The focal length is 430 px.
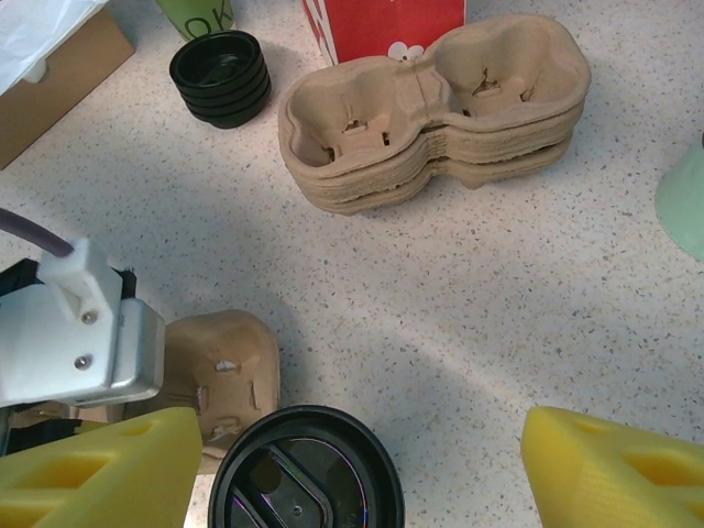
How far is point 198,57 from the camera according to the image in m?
0.43

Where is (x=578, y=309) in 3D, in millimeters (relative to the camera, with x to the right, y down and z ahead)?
(164, 30, 314)

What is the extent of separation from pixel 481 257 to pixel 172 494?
299 mm

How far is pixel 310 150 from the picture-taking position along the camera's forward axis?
1.051 ft

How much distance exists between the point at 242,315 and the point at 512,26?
282 millimetres

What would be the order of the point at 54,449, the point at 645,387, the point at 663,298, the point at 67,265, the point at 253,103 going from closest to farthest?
1. the point at 54,449
2. the point at 67,265
3. the point at 645,387
4. the point at 663,298
5. the point at 253,103

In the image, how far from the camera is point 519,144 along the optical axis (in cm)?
28.6

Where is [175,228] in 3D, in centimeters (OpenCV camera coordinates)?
(-16.7, -3.8, 40.1)

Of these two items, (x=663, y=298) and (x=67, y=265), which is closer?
(x=67, y=265)

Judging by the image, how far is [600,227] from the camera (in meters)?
0.34

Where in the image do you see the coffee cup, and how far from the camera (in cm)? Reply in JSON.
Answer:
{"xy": [306, 473], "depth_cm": 18.5}

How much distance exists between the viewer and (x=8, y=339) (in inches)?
7.20

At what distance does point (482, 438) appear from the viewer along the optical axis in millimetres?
288

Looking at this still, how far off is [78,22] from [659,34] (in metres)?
0.58

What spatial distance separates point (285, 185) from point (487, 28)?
0.21 m

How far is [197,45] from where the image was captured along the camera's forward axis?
0.43m

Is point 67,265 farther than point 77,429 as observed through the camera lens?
No

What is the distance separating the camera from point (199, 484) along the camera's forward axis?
0.999ft
